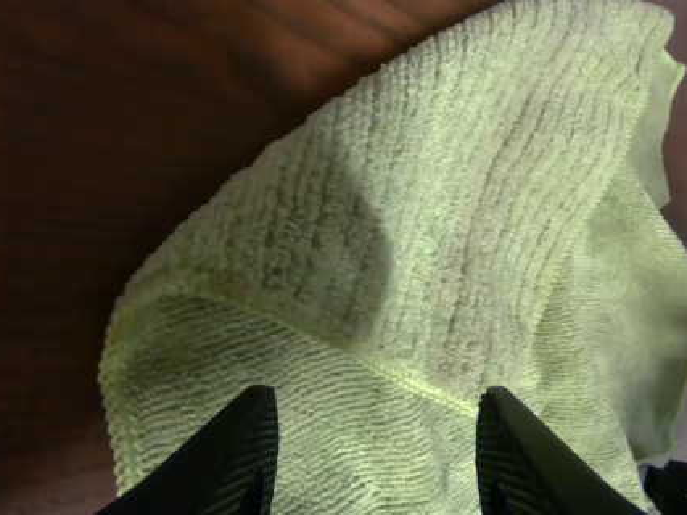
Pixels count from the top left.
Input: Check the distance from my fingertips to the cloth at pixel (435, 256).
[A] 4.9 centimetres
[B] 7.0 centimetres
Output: [B]
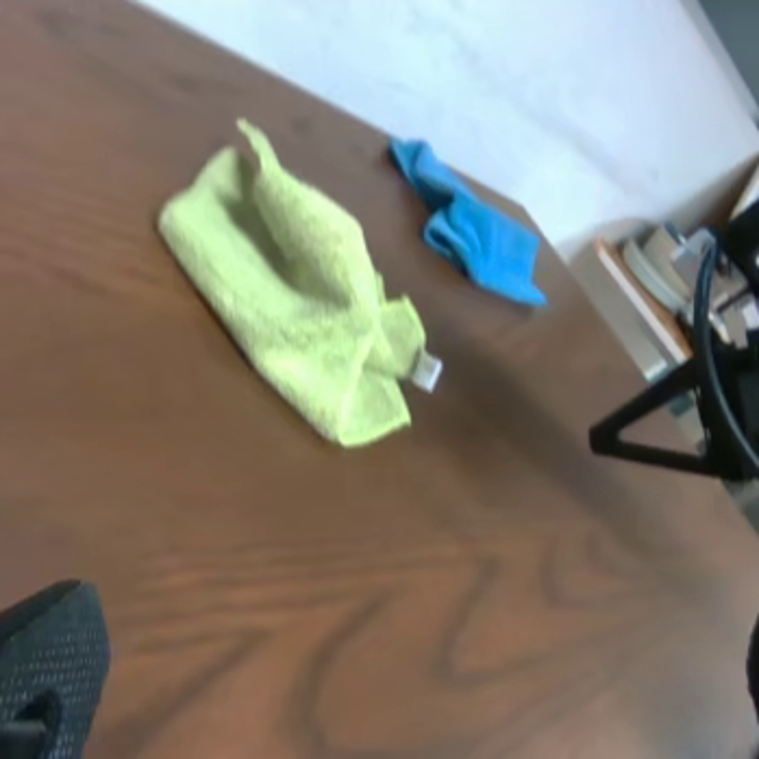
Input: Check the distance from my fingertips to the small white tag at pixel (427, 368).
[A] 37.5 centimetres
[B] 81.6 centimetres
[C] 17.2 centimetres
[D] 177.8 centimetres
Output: [A]
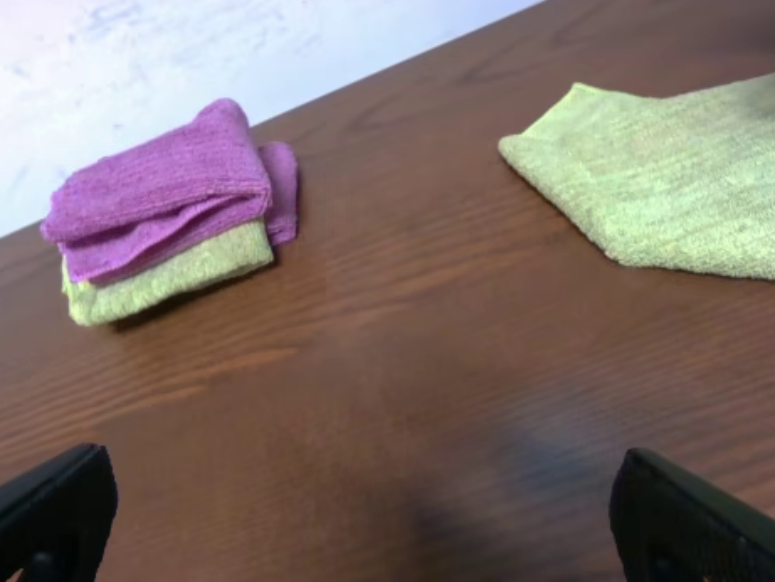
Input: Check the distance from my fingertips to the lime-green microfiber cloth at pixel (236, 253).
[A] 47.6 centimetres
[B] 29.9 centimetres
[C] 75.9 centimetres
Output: [B]
